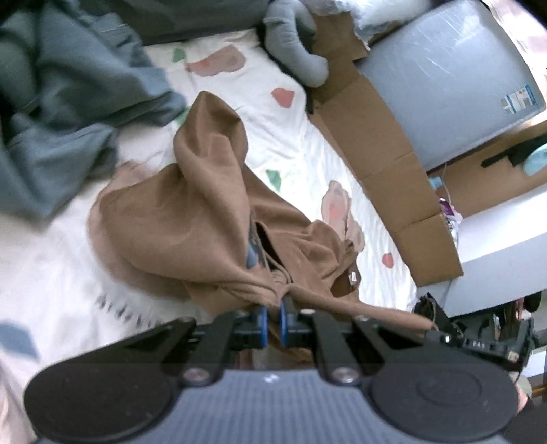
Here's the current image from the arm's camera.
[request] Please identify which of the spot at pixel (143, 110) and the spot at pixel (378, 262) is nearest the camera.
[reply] The spot at pixel (143, 110).
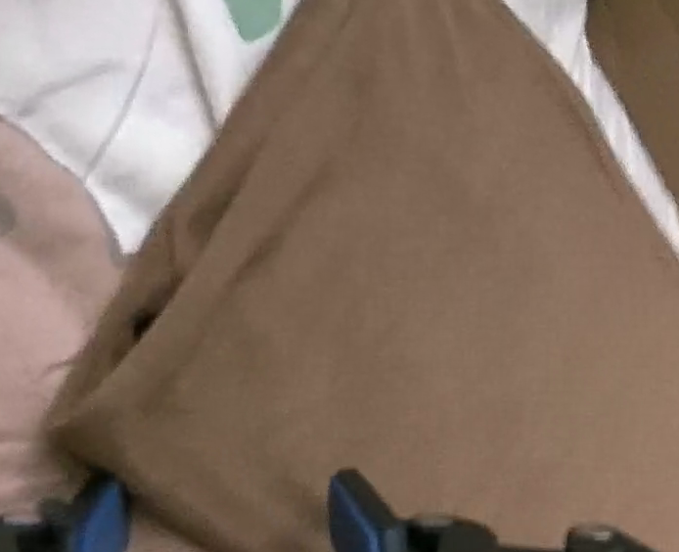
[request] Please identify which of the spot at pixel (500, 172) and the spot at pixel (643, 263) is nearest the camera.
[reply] The spot at pixel (500, 172).
